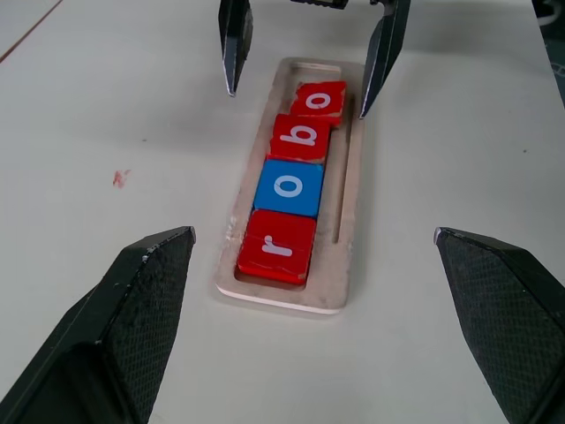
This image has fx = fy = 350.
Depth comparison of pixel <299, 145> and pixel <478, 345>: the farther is pixel <299, 145>.
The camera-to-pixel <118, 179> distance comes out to 0.182 m.
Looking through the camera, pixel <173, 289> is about 0.085 m away.
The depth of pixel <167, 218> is 0.171 m.
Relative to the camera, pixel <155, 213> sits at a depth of 0.173 m.
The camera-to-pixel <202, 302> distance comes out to 0.151 m.
